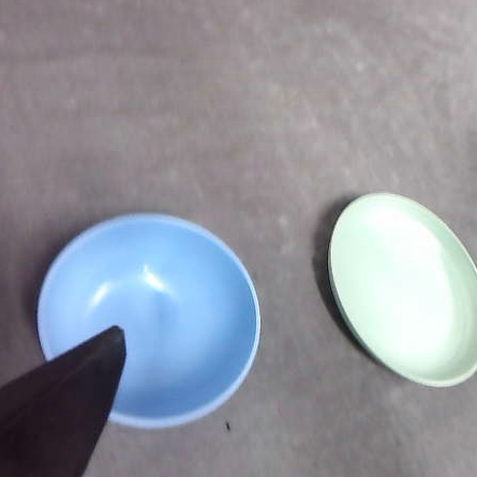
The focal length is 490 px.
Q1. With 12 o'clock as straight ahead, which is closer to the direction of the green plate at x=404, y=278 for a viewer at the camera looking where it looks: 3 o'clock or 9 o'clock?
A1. 3 o'clock

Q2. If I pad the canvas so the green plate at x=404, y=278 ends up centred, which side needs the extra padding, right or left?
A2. right

